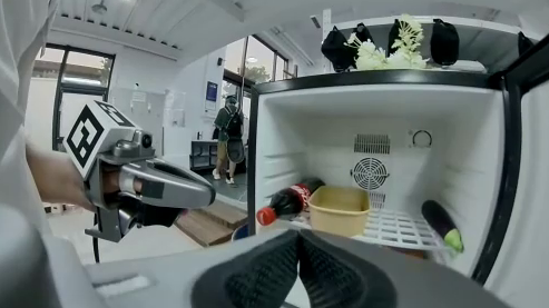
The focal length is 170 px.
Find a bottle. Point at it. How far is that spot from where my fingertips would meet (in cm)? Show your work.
Where the fingertips would meet: at (289, 225), depth ≈ 10.7 cm
Bottle: at (287, 204), depth ≈ 29.5 cm
Ahead = object depth - fingertip depth = 29.5 - 10.7 = 18.8 cm
Right of the fingertips ≈ -1.4 cm
Down from the fingertips ≈ 5.2 cm
Total distance = √(ahead² + right² + down²) = √(18.8² + (-1.4)² + 5.2²) = 19.6 cm
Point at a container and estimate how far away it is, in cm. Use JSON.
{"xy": [349, 201], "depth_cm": 39.7}
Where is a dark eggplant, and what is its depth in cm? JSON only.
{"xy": [435, 214], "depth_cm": 26.8}
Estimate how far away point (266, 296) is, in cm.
6.8
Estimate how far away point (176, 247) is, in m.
1.37
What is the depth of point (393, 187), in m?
0.38
